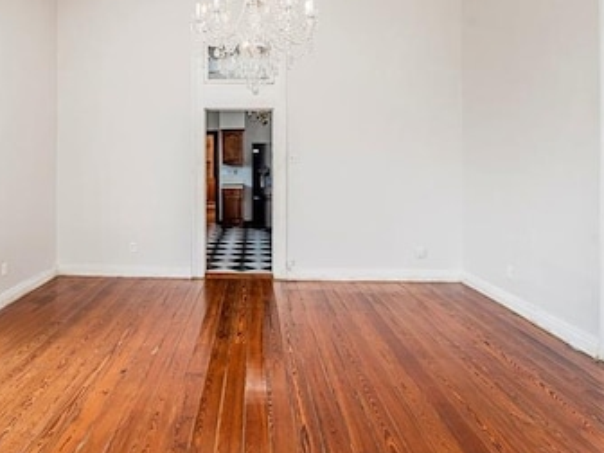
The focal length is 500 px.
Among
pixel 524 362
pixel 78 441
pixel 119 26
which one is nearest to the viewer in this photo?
pixel 78 441

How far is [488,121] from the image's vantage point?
5.01 meters

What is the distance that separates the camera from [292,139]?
541 cm

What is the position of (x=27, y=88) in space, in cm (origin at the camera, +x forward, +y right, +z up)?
(438, -266, 133)

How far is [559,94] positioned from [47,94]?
4.70m

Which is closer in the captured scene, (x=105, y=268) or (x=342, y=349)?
(x=342, y=349)

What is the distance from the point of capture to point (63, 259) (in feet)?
17.6

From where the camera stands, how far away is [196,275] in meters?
5.54

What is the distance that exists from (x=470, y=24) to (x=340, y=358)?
376 cm

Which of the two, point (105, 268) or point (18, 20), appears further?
point (105, 268)

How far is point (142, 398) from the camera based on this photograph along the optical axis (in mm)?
2727

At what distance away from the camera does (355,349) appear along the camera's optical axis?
3.63 meters

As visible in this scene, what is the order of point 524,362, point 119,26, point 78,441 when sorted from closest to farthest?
point 78,441, point 524,362, point 119,26

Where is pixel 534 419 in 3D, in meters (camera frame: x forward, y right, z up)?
(2.79, 1.11, -0.93)

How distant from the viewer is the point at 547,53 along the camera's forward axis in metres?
4.03

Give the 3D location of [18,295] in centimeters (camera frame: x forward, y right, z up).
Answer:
(441, -264, -64)

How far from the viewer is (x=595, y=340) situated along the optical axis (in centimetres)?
370

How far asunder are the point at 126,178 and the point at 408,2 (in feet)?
12.0

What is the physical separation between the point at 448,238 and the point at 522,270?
1.19 meters

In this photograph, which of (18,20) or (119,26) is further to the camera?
(119,26)

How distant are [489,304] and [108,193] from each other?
398 cm

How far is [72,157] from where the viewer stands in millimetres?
5237

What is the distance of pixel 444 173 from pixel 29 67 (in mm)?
4441
